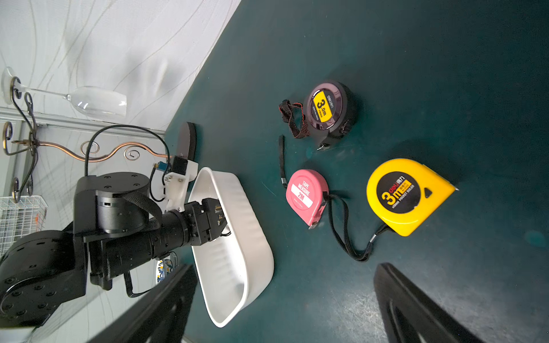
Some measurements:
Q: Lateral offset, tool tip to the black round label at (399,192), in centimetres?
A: Close to 10.3 cm to the right.
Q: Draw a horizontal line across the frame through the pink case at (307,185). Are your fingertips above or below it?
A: The fingertips appear below the pink case at (307,185) in the frame.
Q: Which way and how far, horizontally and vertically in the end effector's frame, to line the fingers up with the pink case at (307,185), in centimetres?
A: Aligning the claw with the pink case at (307,185) in gripper coordinates takes 3.6 cm to the right and 4.3 cm down.
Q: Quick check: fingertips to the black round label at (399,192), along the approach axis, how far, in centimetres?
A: That'd be 7.8 cm.
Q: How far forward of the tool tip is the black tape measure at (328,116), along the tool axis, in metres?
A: 0.156 m more.
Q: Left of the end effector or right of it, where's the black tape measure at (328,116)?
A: Should be right.
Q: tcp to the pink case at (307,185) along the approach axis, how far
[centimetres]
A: Around 15.3 cm forward.
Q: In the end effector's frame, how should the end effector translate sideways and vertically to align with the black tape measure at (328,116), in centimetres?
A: Aligning the claw with the black tape measure at (328,116) in the end effector's frame takes 5.4 cm to the right and 4.0 cm up.
